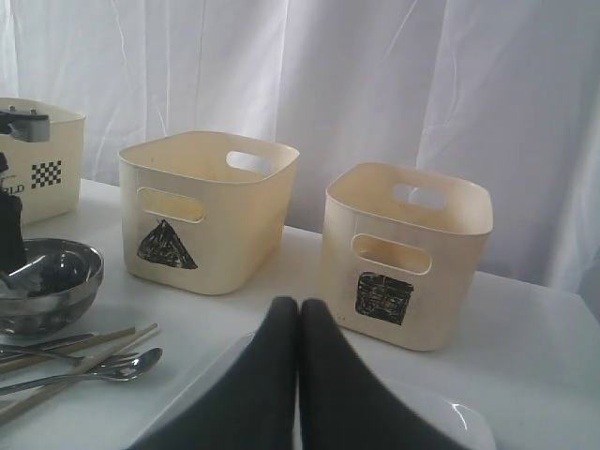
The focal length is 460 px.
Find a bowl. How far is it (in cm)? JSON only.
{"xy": [36, 314], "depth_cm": 42.0}
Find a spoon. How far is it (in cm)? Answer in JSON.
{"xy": [136, 367], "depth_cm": 41.7}
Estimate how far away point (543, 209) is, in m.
0.745
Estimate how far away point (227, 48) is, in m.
0.791
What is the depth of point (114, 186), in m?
0.949
